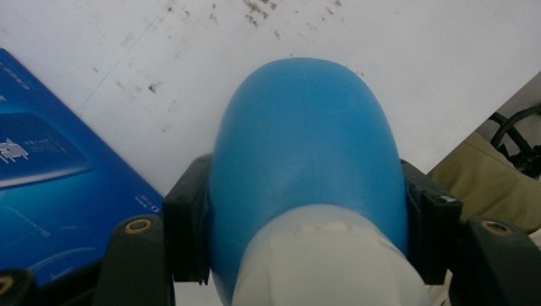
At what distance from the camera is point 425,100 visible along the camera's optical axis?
271 millimetres

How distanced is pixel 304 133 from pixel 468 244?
0.050m

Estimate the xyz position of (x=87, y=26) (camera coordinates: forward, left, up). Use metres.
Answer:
(0.264, 0.176, 0.123)

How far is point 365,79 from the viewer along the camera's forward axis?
0.269 metres

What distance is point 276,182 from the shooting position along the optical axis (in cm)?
7.5

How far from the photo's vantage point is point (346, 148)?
8.0cm

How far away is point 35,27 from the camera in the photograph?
26.5 centimetres

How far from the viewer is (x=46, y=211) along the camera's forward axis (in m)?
0.173

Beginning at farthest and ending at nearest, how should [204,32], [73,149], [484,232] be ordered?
1. [204,32]
2. [73,149]
3. [484,232]

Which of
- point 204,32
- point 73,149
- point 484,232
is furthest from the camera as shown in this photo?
point 204,32

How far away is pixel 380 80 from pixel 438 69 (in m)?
0.056

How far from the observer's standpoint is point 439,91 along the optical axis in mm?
270

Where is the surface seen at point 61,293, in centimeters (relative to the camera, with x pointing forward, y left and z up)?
(6.2, 4.7, -3.2)

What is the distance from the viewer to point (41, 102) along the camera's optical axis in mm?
247

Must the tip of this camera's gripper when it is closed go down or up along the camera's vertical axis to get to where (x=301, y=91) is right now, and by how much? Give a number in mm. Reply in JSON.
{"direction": "up", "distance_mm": 28}

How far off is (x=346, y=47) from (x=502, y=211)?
13.62 inches

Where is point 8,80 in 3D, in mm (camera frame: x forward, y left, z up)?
(235, 224, 62)

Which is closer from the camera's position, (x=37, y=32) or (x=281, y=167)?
(x=281, y=167)

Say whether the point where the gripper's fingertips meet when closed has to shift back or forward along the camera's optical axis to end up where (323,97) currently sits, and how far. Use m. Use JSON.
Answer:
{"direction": "back", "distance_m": 0.025}

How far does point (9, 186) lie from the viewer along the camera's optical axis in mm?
166

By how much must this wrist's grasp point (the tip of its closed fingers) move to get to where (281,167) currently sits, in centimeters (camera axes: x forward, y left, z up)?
(-3.7, 0.7, 0.4)

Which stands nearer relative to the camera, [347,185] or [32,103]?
[347,185]

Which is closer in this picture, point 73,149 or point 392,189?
point 392,189

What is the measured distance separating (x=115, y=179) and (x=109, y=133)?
58 mm

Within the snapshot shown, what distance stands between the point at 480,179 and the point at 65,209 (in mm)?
491

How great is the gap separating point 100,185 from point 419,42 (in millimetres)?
314

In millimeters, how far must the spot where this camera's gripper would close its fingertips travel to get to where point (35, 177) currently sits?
182
